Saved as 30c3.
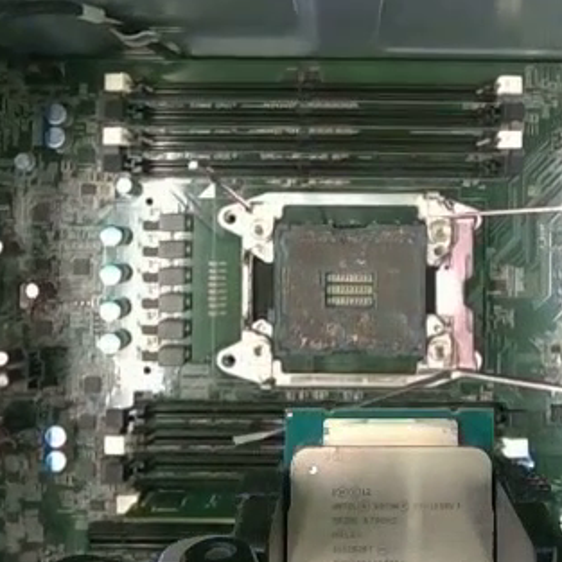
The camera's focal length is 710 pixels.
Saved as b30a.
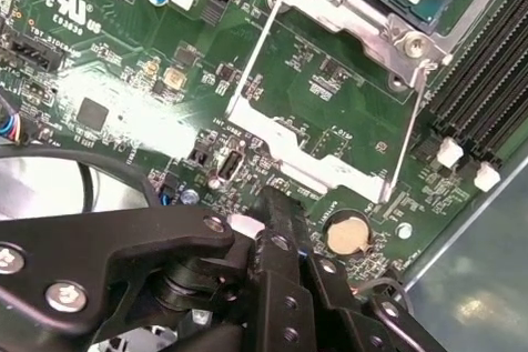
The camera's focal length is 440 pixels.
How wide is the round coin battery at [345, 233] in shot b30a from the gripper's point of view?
0.021 meters
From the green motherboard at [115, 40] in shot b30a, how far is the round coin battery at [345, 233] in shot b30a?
0.127 meters
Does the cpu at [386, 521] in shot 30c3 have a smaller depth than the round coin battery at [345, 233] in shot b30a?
yes
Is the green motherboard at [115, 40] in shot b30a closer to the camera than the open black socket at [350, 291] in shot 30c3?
yes
